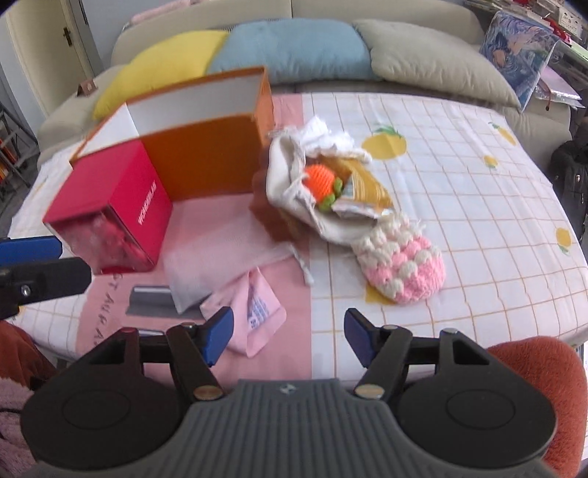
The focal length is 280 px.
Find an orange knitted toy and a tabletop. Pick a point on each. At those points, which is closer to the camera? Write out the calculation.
Orange knitted toy: at (321, 180), depth ~ 27.5 cm
Tabletop: at (459, 154), depth ~ 39.3 cm
Depths: 27.5 < 39.3
Closer to the camera: orange knitted toy
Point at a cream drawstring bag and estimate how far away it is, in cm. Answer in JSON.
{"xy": [294, 184], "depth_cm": 24.6}
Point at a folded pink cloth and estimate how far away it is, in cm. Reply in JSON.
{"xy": [254, 318], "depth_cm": 24.8}
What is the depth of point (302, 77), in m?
0.58
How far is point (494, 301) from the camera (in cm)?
24.2
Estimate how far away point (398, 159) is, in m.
0.39
